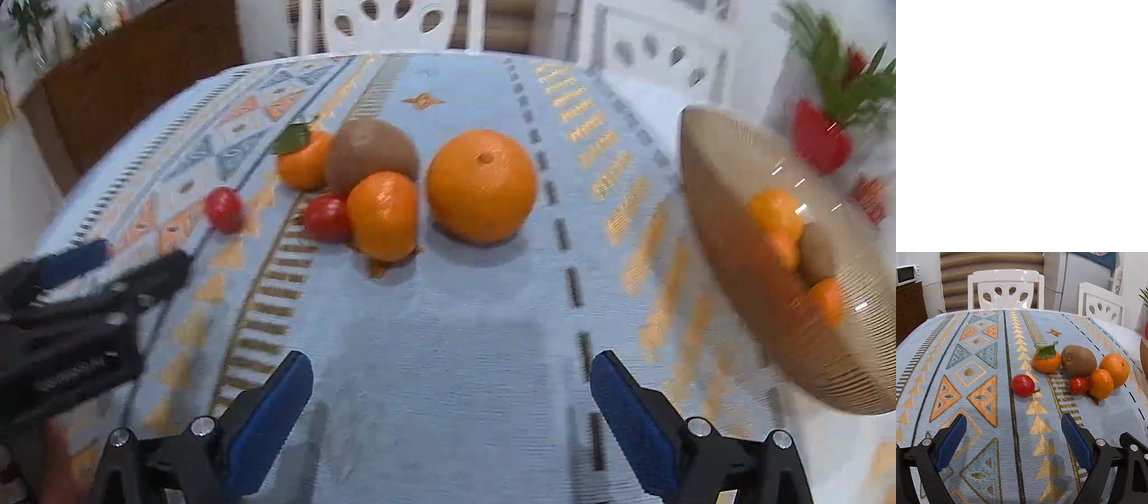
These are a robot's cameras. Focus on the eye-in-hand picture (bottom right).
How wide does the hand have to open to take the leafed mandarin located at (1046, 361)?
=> approximately 4.7 cm
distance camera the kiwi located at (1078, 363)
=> approximately 17.4 cm
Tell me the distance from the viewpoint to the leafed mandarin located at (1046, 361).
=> approximately 19.2 cm
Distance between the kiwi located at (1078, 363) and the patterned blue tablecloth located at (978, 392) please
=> approximately 14.9 cm
